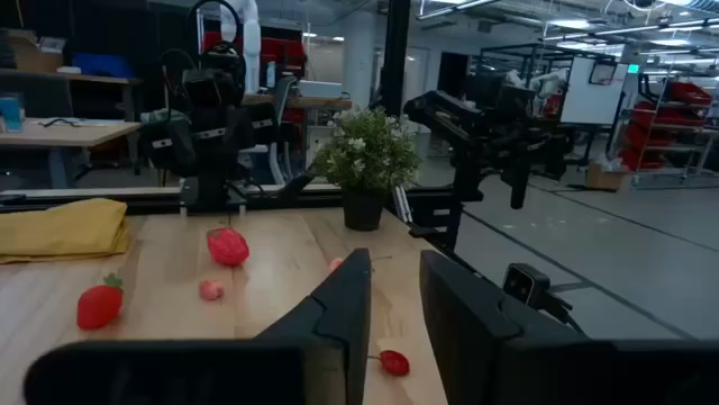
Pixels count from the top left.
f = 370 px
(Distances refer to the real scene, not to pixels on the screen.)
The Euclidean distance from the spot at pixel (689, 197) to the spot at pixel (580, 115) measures 1.95 m.
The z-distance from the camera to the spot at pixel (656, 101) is 4.94 m.
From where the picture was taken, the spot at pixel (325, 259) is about 0.56 m away.
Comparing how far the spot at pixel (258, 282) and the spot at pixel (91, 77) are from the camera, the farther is the spot at pixel (91, 77).
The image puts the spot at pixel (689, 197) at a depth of 5.13 m.
